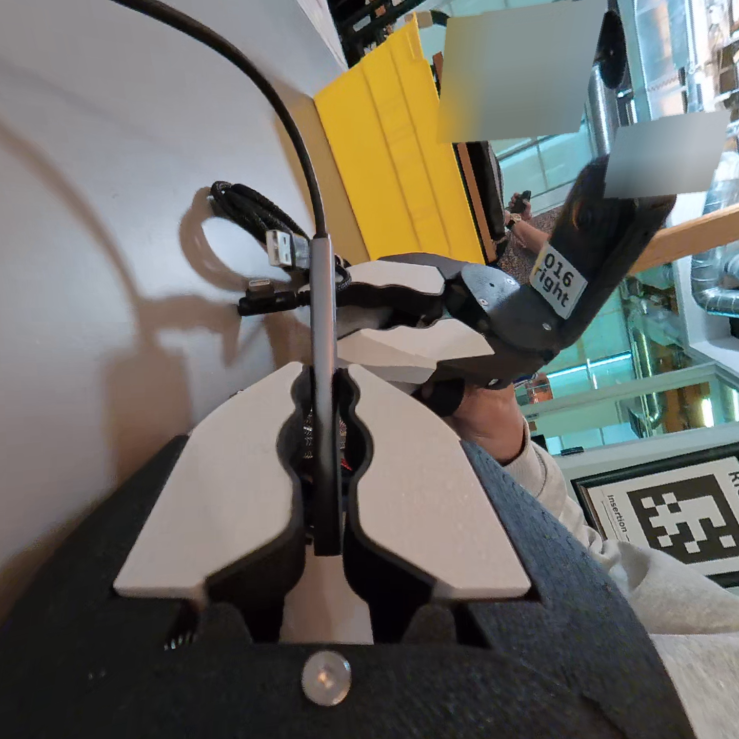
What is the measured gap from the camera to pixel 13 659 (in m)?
0.05

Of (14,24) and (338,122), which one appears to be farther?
(338,122)

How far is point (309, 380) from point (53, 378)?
6.4 cm

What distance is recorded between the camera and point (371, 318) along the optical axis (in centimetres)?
25.1

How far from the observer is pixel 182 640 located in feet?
0.18

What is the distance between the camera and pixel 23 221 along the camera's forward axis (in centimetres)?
9.3

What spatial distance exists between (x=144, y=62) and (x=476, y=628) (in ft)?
0.69

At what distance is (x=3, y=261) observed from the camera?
0.09m

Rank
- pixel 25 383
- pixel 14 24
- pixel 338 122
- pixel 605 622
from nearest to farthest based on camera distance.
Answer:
pixel 605 622
pixel 25 383
pixel 14 24
pixel 338 122

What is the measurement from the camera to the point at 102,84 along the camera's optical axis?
0.439 ft

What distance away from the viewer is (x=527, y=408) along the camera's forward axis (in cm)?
416.8

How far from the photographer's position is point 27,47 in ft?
0.36

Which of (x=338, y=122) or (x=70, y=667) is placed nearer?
(x=70, y=667)

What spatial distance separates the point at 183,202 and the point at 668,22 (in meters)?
5.85

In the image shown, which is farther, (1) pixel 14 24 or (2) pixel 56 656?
(1) pixel 14 24

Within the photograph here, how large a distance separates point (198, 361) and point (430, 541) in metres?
0.10

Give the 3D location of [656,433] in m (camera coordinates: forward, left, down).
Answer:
(4.787, -3.104, 0.721)

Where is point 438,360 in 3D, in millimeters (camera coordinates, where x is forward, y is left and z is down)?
(203, -32, -3)

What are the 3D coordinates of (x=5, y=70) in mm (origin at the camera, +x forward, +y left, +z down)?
(101, 92, -75)

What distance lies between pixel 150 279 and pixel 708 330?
198.75 inches

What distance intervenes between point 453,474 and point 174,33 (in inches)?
8.86

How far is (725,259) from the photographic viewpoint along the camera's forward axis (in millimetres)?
3633

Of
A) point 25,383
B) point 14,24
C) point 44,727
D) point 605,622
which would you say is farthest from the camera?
point 14,24
